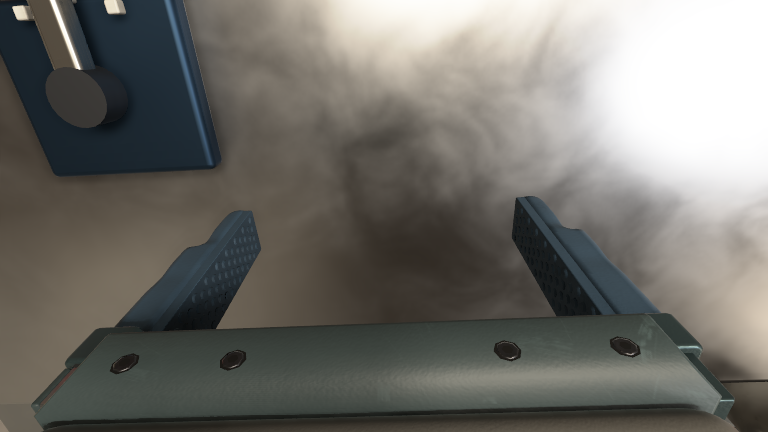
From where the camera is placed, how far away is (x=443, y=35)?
0.197 meters

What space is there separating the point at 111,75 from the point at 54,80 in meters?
0.023

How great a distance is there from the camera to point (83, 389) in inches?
2.61

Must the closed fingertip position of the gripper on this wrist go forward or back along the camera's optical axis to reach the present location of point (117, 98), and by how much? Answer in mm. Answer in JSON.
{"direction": "forward", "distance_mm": 24}

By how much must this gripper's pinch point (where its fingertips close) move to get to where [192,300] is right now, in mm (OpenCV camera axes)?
(-57, 22, -52)

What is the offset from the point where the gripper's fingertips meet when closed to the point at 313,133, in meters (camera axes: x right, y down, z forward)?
(-0.041, -0.051, 0.056)

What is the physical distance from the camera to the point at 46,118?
0.203 meters

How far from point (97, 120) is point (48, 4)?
0.050 m

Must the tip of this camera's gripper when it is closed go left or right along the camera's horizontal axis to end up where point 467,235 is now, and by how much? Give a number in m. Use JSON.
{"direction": "right", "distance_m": 0.055}

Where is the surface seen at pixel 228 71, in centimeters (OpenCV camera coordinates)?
(-8.5, -7.9, 20.6)

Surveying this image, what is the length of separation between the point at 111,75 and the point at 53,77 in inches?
0.89

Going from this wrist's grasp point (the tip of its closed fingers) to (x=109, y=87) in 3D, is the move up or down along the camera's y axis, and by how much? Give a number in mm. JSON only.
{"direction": "up", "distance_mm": 66}

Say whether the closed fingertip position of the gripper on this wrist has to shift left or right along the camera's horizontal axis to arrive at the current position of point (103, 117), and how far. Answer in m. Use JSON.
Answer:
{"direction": "left", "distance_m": 0.136}

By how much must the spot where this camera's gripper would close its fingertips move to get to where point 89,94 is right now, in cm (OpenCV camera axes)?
(-14.0, -6.1, 1.5)

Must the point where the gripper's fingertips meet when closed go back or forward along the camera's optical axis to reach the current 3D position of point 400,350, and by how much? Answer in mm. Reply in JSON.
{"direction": "back", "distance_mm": 94}

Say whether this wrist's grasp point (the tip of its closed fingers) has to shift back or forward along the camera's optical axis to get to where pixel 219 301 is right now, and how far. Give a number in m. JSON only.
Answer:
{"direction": "back", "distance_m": 0.036}

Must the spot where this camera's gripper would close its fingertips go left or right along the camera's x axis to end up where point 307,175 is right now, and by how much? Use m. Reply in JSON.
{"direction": "left", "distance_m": 0.046}

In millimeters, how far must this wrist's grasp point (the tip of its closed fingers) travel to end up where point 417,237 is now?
87

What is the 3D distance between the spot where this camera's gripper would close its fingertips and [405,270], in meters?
0.101

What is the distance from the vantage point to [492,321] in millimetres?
75
